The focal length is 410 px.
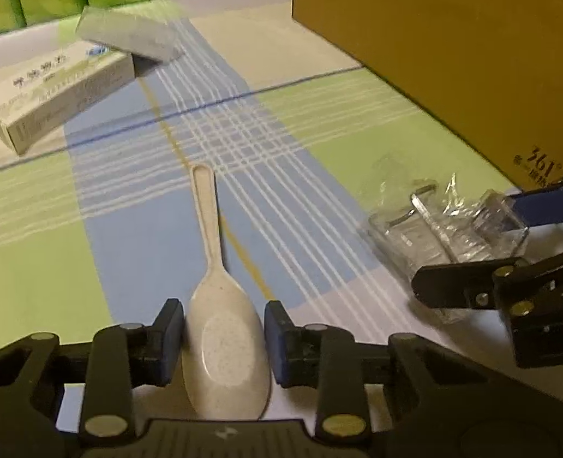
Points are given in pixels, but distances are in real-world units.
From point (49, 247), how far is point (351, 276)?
14.9 centimetres

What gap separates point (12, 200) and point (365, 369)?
0.211 meters

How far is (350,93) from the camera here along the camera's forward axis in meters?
0.288

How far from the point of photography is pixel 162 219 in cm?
19.1

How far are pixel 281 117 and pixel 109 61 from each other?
0.454 ft

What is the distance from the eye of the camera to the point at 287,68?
0.998 feet

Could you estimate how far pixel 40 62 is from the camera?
26.3 centimetres

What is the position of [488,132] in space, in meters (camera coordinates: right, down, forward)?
(0.143, -0.063, 0.244)

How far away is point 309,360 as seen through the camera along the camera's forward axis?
0.326ft

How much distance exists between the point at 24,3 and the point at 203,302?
1.422 feet

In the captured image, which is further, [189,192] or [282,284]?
[189,192]

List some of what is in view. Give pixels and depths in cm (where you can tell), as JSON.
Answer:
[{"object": "white medicine box", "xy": [53, 96], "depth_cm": 23.4}, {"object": "cream rice spoon", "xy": [219, 315], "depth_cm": 13.2}, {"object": "clear plastic case", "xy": [130, 38]}]

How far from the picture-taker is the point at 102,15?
279 mm

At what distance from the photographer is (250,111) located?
10.20 inches

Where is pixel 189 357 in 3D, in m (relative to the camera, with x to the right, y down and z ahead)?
(-0.029, 0.042, 0.125)

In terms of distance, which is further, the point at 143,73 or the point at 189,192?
the point at 143,73

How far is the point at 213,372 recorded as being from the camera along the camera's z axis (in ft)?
0.394

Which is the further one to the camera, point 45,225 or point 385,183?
point 385,183
